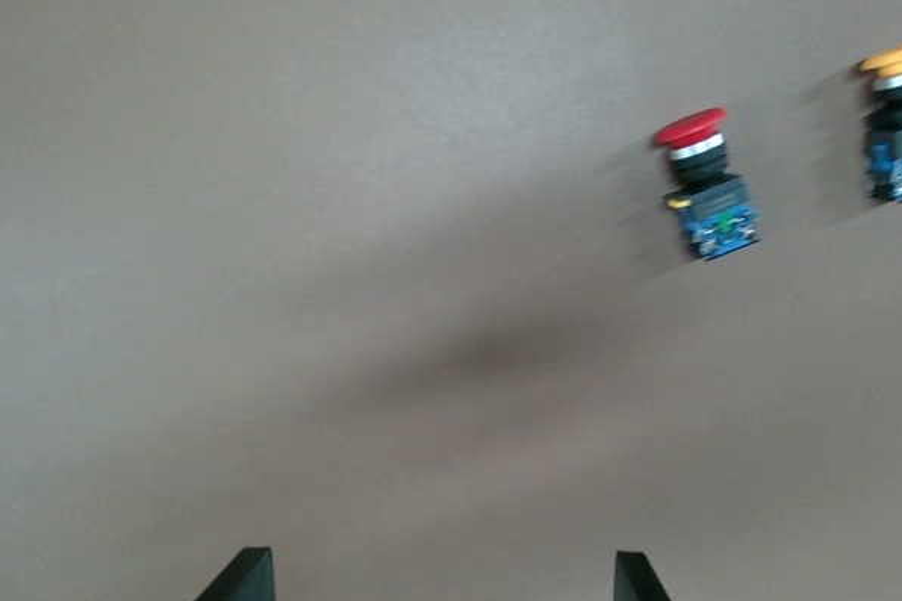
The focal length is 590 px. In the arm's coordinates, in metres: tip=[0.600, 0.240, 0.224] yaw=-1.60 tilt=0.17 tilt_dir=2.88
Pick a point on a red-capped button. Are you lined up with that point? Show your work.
Red-capped button: pixel (690, 130)
Spot straight below the gripper: (481, 347)
Offset right in the picture: about 0.115 m
Offset up in the picture: about 0.130 m
Picture right, in the arm's axes = (cos(yaw), sin(yaw)) = (cos(-1.60), sin(-1.60)) = (-0.029, -1.000)
Picture up, in the arm's axes = (-sin(yaw), cos(yaw)) = (1.000, -0.029)
Move = offset right * picture right + offset up * picture up = 0.115 * (-0.029, -1.000) + 0.130 * (1.000, -0.029) = (0.127, -0.119) m
Goal = tip + move = (0.600, 0.240) + (0.127, -0.119) = (0.727, 0.121) m
Length of the move = sqrt(0.127^2 + (-0.119)^2) = 0.174 m
Lined up (within 0.02 m)? 0.174 >= 0.02, so no
